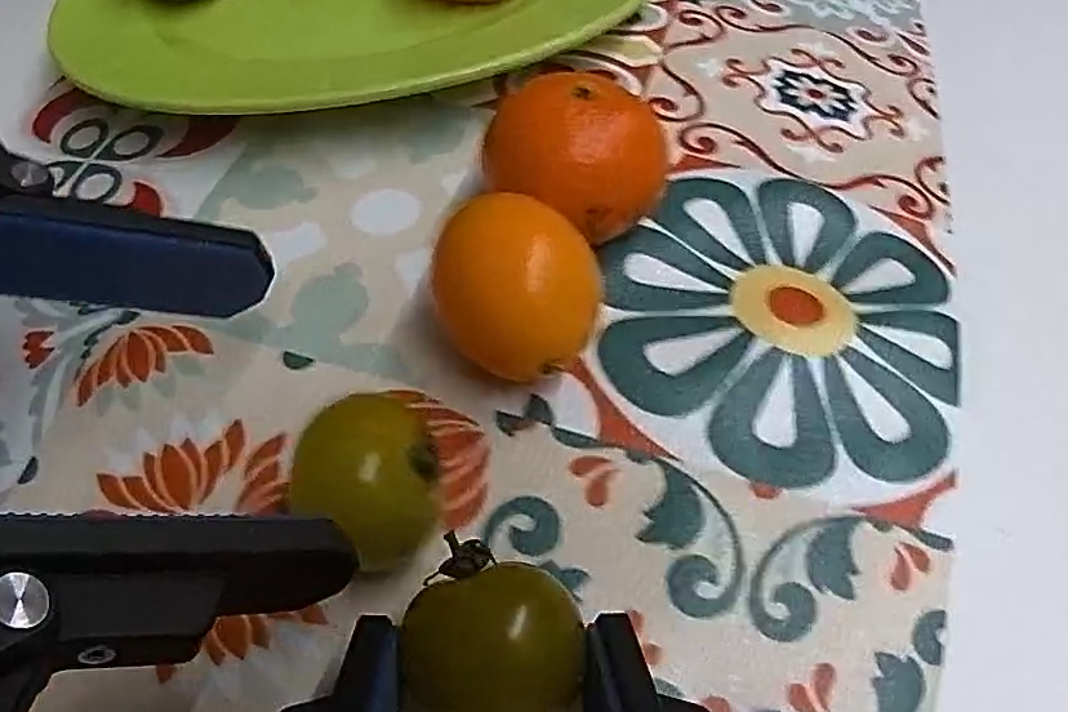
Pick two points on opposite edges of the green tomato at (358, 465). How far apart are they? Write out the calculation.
Real size ≈ 2.7 cm
Edge pixels: (308, 424), (436, 529)
Apparent size = √((436 - 308)² + (529 - 424)²) = 166 px
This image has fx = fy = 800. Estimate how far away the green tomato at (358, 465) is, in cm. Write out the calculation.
Distance from the camera = focal length × real size / apparent size = 800 × 2.7 / 166 = 13.0 cm
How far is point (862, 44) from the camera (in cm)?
23.1
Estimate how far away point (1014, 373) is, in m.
0.16
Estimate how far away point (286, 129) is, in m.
0.21
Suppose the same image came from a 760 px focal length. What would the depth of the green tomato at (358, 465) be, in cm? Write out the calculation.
Distance from the camera = focal length × real size / apparent size = 760 × 2.7 / 166 = 12.4 cm
